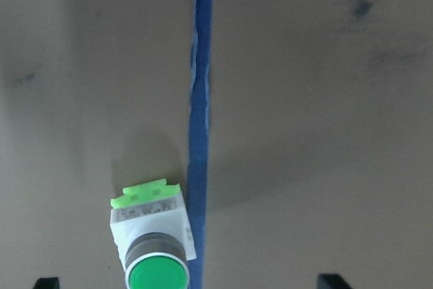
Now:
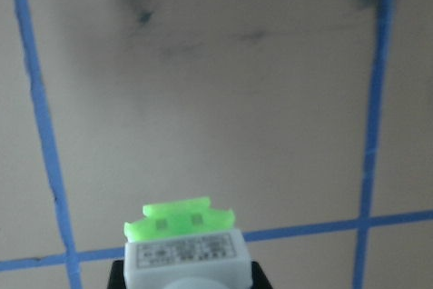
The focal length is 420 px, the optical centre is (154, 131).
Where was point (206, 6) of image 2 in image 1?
out of view
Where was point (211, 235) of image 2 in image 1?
moved
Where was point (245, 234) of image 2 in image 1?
out of view
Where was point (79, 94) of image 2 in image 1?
[252, 102]
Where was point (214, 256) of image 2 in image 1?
moved
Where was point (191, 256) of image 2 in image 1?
moved
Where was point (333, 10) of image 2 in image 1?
out of view
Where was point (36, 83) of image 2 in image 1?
[201, 82]
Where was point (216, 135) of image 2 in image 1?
[411, 171]
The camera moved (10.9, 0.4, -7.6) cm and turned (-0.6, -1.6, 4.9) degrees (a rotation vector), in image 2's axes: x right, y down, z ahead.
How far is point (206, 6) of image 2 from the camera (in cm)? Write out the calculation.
In image 1: out of view, so can't triangulate
Depth ~ 27.9 cm
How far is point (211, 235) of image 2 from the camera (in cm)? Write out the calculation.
In image 1: it moved, so can't triangulate
Depth ~ 14.5 cm
